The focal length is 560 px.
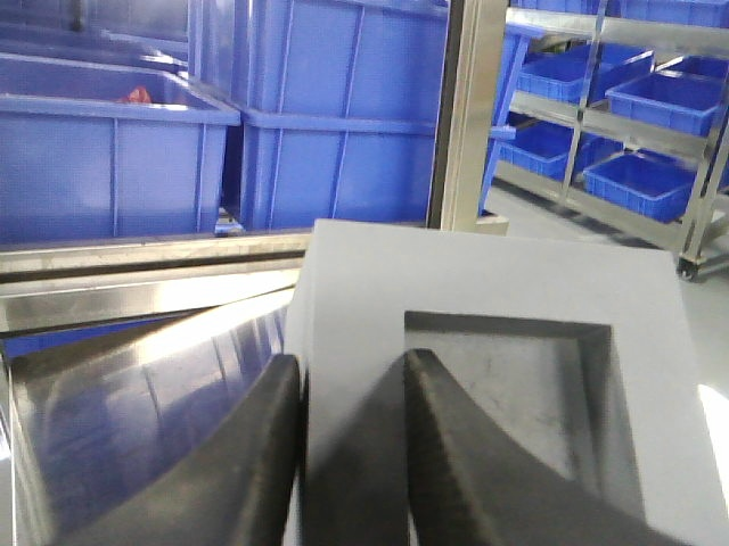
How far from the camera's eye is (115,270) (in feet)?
2.15

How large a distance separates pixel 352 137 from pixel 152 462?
0.50m

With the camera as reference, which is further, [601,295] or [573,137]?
[573,137]

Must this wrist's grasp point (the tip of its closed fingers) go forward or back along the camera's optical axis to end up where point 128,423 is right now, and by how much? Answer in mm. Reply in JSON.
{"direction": "forward", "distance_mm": 379}

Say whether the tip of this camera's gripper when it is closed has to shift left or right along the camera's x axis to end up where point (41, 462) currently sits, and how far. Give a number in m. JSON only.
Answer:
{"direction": "left", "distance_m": 0.251}

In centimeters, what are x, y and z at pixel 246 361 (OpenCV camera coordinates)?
(-11.0, 11.6, 58.6)

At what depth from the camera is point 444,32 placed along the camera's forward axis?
2.612 ft

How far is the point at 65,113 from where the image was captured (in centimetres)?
59.1

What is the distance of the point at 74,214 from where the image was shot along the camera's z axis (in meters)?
0.66

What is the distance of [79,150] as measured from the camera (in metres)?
0.63

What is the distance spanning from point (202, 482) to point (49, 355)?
0.60 m

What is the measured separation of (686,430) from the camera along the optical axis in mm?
125

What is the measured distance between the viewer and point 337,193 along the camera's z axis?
0.83m

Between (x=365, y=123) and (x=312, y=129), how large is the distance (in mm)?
82

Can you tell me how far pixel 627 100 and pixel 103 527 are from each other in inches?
114.75

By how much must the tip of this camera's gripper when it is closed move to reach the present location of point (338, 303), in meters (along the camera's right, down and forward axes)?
(-0.003, -0.018, 0.005)

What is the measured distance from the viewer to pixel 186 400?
52.9cm

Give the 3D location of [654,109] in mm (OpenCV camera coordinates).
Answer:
(1321, -613, 2483)

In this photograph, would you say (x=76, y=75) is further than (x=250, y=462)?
Yes

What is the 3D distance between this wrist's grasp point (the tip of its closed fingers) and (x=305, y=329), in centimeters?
1.8

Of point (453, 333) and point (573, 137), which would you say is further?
point (573, 137)

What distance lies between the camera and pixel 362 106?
2.584 ft

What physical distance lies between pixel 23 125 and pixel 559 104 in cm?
280.3

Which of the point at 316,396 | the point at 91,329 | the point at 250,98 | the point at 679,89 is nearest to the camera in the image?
the point at 316,396

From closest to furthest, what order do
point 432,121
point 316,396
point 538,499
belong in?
point 538,499
point 316,396
point 432,121

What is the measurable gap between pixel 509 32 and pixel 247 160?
45.1cm

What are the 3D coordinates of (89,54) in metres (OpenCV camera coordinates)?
(-0.481, -0.359, 1.039)
